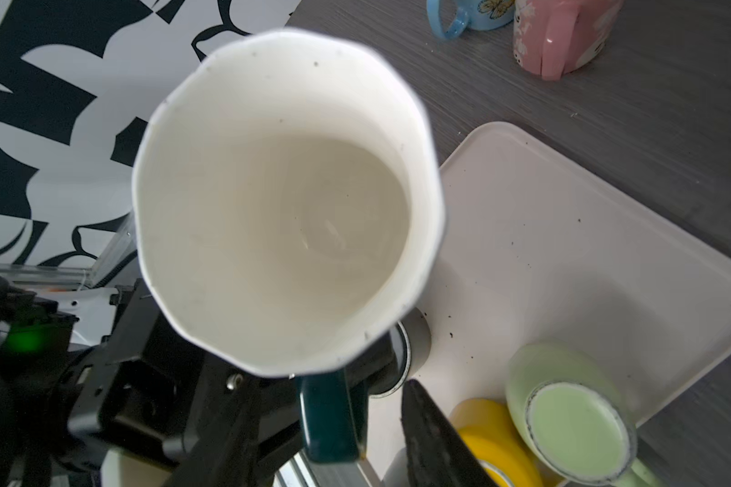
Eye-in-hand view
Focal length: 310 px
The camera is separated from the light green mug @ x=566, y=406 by 206 millimetres.
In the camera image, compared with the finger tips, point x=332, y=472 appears lower.
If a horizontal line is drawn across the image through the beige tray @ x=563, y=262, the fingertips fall below it.
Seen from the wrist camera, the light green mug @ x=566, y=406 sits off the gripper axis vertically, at 111 millimetres down.
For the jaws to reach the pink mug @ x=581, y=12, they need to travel 211 millimetres to the right, 116 millimetres up and 232 millimetres forward.
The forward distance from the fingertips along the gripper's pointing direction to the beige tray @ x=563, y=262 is 188 millimetres.
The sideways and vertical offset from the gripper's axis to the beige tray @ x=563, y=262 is 235 millimetres to the right and 85 millimetres down.
